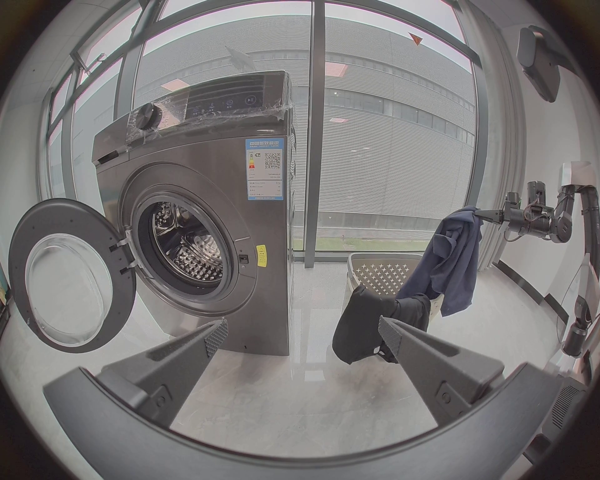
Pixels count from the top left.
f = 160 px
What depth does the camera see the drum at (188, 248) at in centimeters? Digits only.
66.7
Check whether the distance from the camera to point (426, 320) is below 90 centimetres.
yes
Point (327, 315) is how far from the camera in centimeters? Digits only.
76.2
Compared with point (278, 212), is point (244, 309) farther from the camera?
yes
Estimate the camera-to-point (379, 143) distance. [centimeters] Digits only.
91.7
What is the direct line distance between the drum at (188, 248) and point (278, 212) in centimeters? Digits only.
60.9
